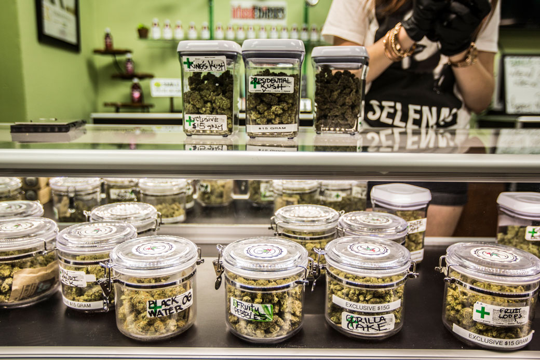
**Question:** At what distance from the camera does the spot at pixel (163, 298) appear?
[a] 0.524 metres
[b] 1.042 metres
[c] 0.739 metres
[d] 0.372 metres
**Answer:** c

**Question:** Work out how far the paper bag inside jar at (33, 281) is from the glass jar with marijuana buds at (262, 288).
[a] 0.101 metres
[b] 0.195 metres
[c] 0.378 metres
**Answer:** c

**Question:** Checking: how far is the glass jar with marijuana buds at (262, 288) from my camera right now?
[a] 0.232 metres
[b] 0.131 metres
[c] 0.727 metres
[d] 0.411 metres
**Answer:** c

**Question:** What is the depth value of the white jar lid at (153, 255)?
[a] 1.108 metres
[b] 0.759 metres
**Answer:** b

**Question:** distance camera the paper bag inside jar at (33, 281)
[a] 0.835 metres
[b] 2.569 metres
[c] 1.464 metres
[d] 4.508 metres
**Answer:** a

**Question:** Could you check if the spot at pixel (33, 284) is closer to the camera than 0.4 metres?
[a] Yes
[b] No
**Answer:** b

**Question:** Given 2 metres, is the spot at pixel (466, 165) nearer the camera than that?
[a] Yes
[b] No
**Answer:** a

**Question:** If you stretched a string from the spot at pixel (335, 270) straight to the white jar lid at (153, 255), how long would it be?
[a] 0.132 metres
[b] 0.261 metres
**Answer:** b

